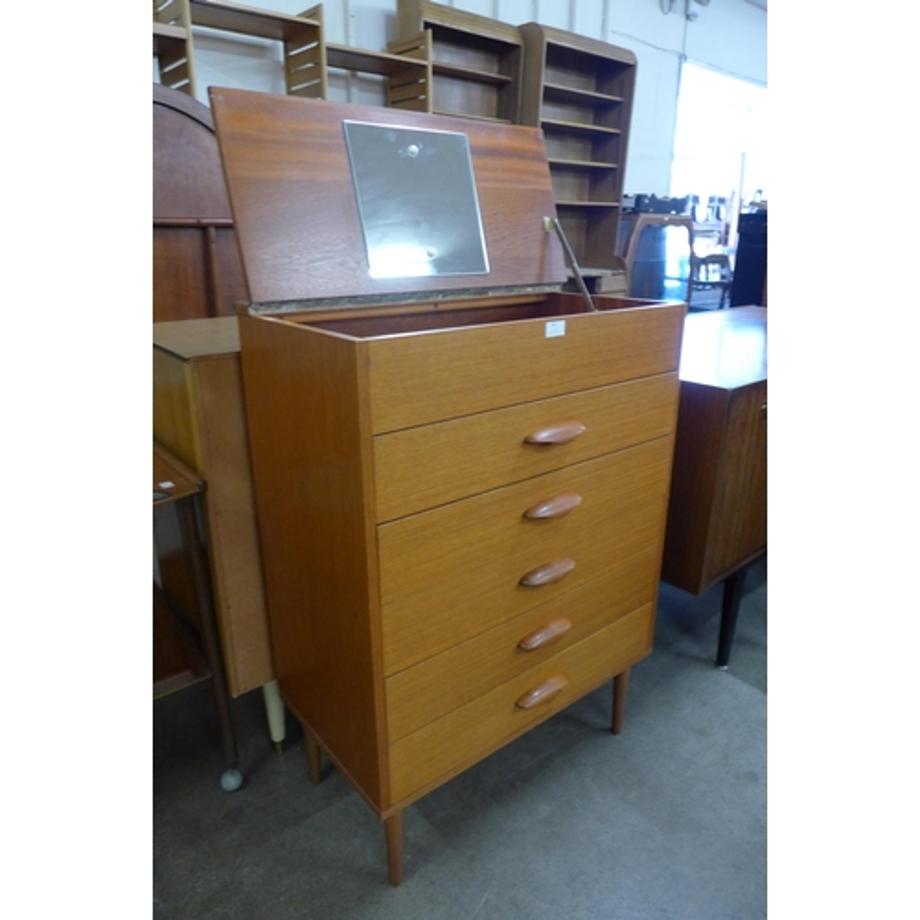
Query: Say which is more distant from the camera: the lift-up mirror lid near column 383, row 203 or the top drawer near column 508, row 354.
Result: The more distant is the lift-up mirror lid.
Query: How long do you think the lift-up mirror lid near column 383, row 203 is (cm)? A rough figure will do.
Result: I'd say 68cm.
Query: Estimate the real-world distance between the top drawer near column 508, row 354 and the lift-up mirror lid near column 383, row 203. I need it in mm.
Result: Close to 480mm.
